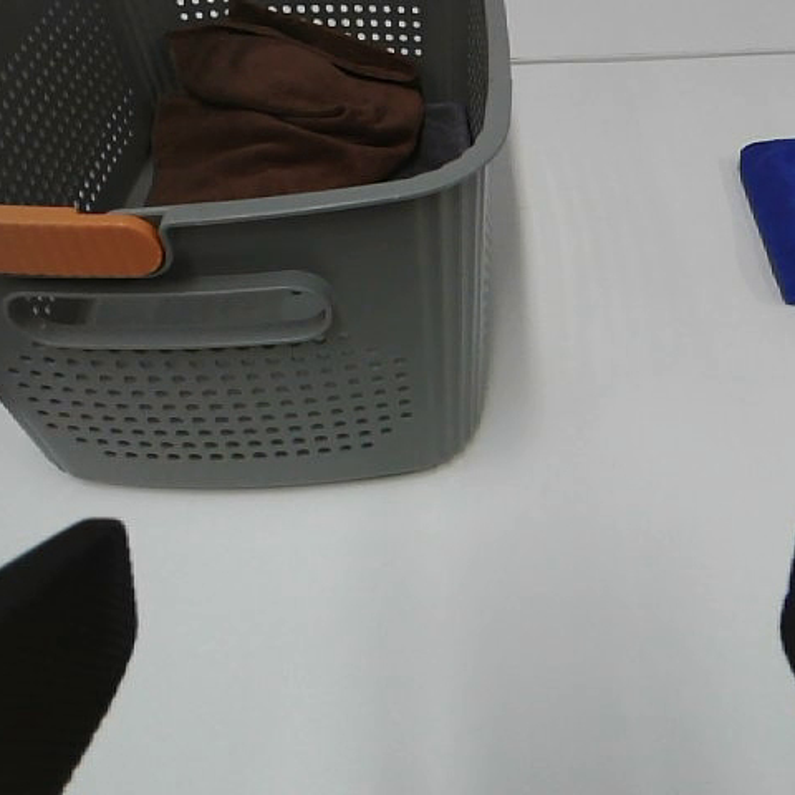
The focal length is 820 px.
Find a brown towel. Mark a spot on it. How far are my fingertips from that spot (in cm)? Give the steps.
Where the fingertips would meet: at (463, 576), depth ≈ 12.1 cm
Brown towel: at (287, 108), depth ≈ 49.7 cm
Forward = object depth - fingertip depth = 49.7 - 12.1 = 37.6 cm
Right of the fingertips ≈ -10.7 cm
Down from the fingertips ≈ -18.5 cm
Straight-line distance = √(forward² + right² + down²) = √(37.6² + (-10.7)² + (-18.5)²) = 43.2 cm
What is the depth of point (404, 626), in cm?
35.0
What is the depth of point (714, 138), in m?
0.56
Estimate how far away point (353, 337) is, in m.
0.30
